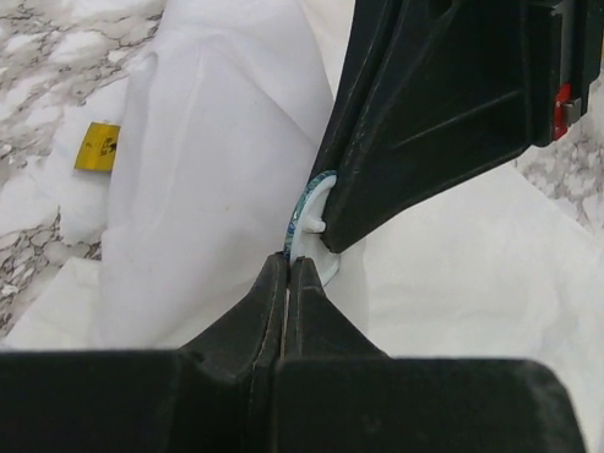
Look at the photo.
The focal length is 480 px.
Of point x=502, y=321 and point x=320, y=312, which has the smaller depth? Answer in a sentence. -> Of point x=502, y=321 and point x=320, y=312, the camera is closer to point x=320, y=312.
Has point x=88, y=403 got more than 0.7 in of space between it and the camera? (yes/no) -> yes
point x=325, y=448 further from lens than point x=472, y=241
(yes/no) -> no
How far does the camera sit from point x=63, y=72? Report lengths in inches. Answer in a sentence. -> Seen from the camera, point x=63, y=72 lies at a depth of 14 in.
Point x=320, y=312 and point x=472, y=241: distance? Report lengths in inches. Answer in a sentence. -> The segment joining point x=320, y=312 and point x=472, y=241 has a length of 14 in.
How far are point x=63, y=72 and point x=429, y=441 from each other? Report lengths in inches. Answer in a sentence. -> Taking depth into account, point x=63, y=72 and point x=429, y=441 are 15 in apart.
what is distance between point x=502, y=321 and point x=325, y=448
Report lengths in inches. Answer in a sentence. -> The actual distance between point x=502, y=321 and point x=325, y=448 is close to 16 in.
